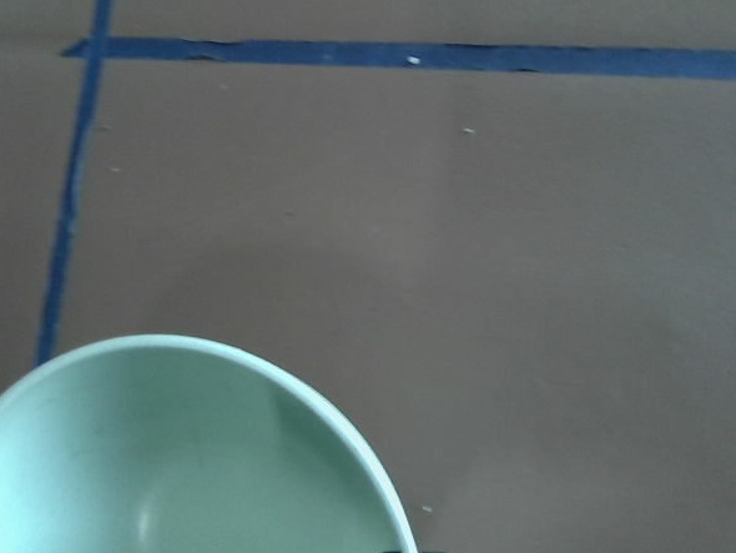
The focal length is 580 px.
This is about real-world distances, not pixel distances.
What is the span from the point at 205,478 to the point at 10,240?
159mm

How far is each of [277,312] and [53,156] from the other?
13.4cm

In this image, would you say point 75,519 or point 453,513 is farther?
point 453,513

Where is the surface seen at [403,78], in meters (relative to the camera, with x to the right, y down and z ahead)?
(0.013, -0.075, 0.219)

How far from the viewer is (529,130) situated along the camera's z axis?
205 millimetres

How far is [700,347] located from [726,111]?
77 mm

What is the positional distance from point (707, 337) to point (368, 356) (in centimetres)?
11.2

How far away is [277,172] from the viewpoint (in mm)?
230

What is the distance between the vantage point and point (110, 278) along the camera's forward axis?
0.813 feet

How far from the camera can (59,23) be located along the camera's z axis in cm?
26.8

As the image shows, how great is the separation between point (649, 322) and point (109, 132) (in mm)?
231

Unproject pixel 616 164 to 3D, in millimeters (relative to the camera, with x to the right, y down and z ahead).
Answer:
(84, -38, 196)

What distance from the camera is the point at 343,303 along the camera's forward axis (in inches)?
8.56

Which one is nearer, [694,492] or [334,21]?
[694,492]

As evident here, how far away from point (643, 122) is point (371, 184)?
0.315ft

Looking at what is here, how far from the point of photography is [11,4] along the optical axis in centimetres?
27.8

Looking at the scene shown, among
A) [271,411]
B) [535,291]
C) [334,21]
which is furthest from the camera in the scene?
[334,21]

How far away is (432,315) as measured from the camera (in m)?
0.208

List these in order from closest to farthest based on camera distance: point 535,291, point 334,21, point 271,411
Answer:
1. point 271,411
2. point 535,291
3. point 334,21

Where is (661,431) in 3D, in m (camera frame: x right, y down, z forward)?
(0.094, 0.050, 0.186)

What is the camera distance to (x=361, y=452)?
0.576 ft

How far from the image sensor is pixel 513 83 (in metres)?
0.208

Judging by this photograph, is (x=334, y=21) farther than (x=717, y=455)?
Yes
